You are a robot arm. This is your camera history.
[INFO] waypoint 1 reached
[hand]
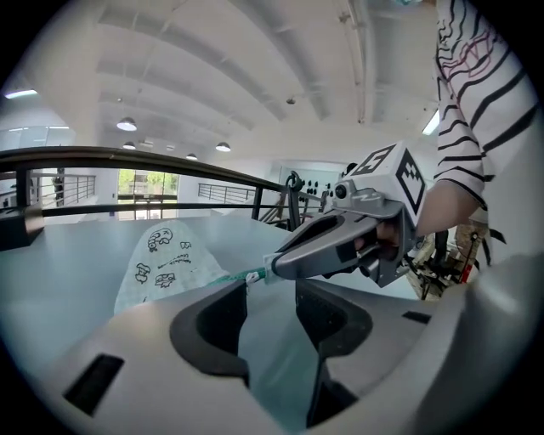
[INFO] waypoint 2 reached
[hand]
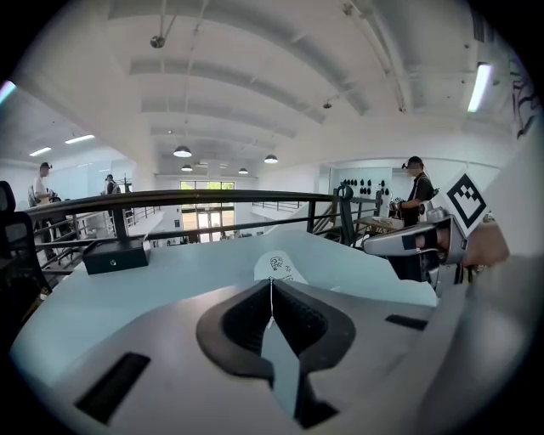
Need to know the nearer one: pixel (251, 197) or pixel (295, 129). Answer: pixel (251, 197)
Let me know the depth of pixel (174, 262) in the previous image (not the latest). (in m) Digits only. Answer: 0.146
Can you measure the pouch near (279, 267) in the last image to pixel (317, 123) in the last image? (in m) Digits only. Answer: 5.977
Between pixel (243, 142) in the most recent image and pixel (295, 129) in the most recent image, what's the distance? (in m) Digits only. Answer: 2.404
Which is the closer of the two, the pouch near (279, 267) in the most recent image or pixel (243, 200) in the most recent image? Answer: pouch near (279, 267) in the most recent image
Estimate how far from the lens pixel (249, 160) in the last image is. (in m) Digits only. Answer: 7.188
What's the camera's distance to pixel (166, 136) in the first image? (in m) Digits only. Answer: 4.305
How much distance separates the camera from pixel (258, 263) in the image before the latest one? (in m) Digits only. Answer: 0.289
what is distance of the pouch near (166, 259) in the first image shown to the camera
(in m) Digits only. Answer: 0.141
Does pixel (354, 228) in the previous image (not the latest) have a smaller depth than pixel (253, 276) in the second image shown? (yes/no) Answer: yes
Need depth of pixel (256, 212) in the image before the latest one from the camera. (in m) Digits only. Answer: 1.153
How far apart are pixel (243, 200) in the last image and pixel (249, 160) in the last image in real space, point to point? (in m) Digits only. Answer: 7.265
